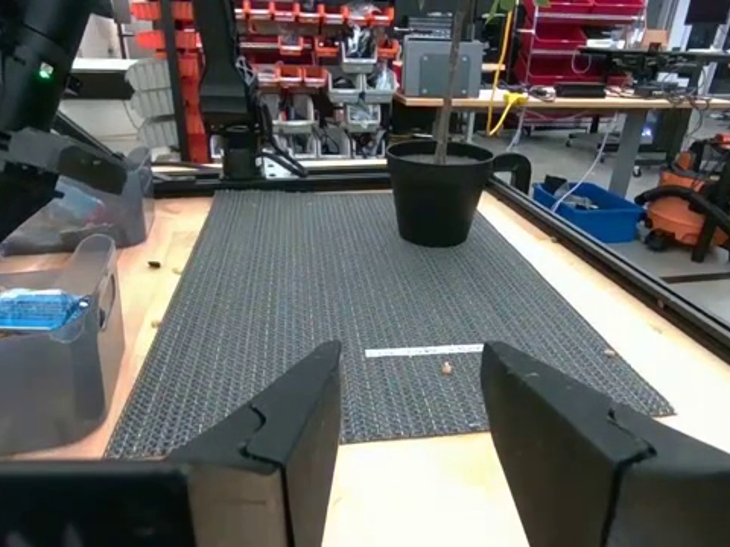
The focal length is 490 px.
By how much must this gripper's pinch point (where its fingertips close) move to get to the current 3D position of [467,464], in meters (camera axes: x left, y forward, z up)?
(-0.049, 0.179, -0.093)

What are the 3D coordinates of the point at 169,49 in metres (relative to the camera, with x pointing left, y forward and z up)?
(1.039, 2.618, 1.192)

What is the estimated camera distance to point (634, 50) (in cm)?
340.1

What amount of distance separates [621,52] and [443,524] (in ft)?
12.96

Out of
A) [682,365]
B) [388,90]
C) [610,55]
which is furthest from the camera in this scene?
[610,55]

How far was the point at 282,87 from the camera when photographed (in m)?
2.29

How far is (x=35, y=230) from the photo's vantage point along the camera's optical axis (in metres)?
0.53

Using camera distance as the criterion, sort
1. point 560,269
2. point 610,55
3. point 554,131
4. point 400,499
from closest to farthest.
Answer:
point 400,499
point 560,269
point 610,55
point 554,131

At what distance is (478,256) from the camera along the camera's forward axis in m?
0.56

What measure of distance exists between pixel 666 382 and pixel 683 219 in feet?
10.29

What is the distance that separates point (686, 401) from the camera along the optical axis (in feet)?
1.11

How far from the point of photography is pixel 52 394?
0.946 ft

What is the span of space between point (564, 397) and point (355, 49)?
2.44 metres

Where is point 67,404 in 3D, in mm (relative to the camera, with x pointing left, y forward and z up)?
(177, 293, -79)

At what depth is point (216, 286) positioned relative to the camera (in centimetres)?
47.8

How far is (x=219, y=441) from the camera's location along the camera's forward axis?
2.46 inches

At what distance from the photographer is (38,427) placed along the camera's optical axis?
0.956ft

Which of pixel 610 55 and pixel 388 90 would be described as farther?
pixel 610 55

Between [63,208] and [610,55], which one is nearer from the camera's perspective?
[63,208]

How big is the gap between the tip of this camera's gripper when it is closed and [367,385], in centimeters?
24.9

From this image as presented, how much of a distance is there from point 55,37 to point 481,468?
0.37 metres

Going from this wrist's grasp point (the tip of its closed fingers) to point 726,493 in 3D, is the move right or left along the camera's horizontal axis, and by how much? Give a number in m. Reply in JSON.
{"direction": "right", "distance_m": 0.022}

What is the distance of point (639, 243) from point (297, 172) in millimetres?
3096

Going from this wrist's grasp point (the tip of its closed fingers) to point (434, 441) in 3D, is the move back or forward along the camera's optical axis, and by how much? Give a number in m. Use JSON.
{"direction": "forward", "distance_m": 0.195}

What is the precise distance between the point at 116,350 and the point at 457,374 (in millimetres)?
248

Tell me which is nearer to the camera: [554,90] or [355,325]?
[355,325]

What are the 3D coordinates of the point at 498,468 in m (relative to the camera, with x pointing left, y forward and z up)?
(-0.077, 0.286, -0.114)
